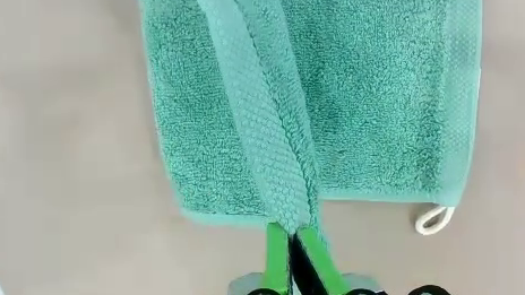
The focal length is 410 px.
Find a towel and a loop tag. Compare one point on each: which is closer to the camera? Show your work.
Towel: pixel (376, 36), depth ≈ 22.1 cm
Loop tag: pixel (431, 218), depth ≈ 26.2 cm
Compare the depths: 22.1 < 26.2
Closer to the camera: towel
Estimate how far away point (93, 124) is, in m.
0.248
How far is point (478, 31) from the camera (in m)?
0.209
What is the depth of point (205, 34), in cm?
20.8
